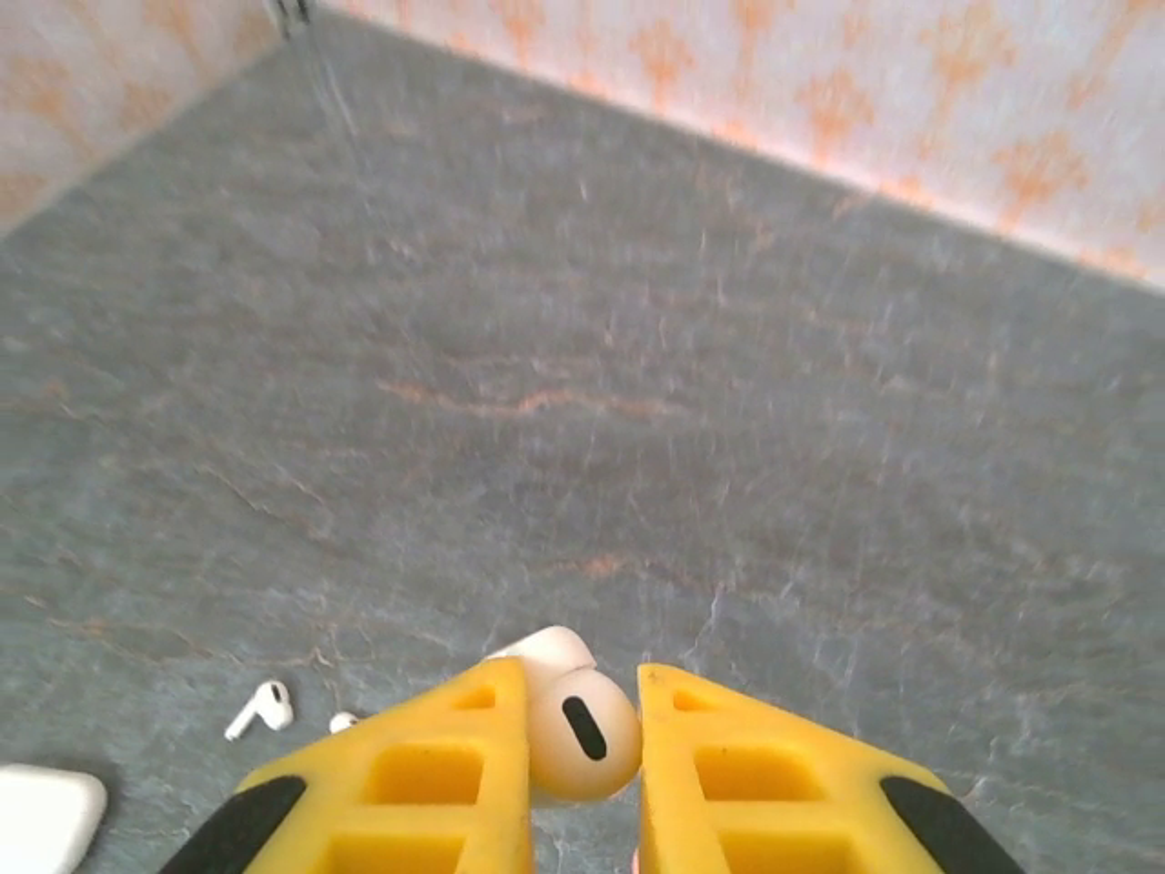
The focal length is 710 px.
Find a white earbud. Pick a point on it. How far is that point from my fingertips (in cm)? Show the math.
Where the fingertips would meet: at (592, 698), depth ≈ 9.3 cm
White earbud: at (583, 738), depth ≈ 8.4 cm
Forward = object depth − fingertip depth = 8.4 − 9.3 = -0.9 cm
Right of the fingertips ≈ -0.1 cm
Down from the fingertips ≈ 0.1 cm
Total distance = √(forward² + right² + down²) = √((-0.9)² + (-0.1)² + 0.1²) = 0.9 cm
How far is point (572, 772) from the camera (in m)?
0.083
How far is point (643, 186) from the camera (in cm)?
53.1
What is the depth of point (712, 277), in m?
0.478
